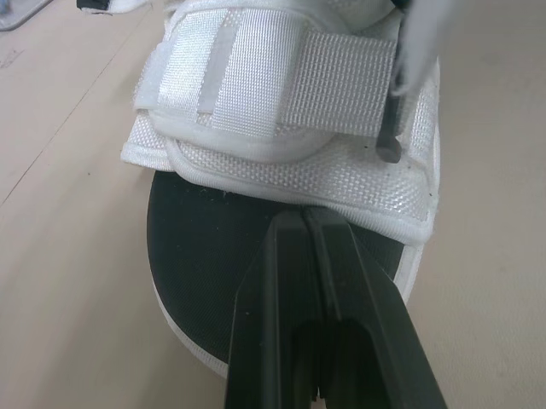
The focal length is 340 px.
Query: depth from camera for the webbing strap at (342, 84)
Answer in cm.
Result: 8.7 centimeters.
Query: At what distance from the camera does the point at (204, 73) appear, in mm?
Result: 89 millimeters.
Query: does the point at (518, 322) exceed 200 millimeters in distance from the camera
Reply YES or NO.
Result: NO.
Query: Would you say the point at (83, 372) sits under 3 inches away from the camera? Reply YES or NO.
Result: NO.
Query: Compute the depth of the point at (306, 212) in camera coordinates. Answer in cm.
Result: 7.7 centimeters.
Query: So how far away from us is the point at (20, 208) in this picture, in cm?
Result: 15.1 centimeters.
